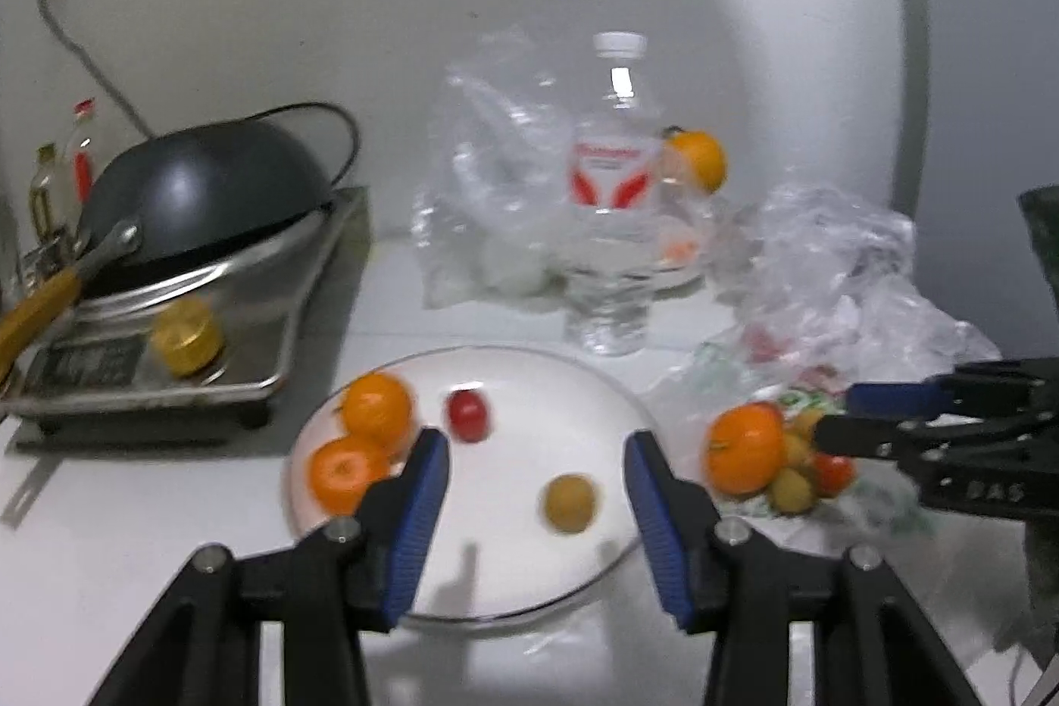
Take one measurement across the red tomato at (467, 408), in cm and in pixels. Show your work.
Real span ≈ 2.9 cm
Edges: (465, 389), (472, 444)
Span in the image = sqrt((472 - 465)^2 + (444 - 389)^2) = 55 px
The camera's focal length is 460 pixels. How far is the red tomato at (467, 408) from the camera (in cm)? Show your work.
Depth = focal length * real span / span in the image = 460 * 2.9 / 55 = 24.3 cm
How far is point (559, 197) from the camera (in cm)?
31.3
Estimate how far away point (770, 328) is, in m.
0.281
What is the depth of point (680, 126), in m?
0.612
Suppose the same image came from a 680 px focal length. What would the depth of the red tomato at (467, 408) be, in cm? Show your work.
Depth = focal length * real span / span in the image = 680 * 2.9 / 55 = 35.9 cm
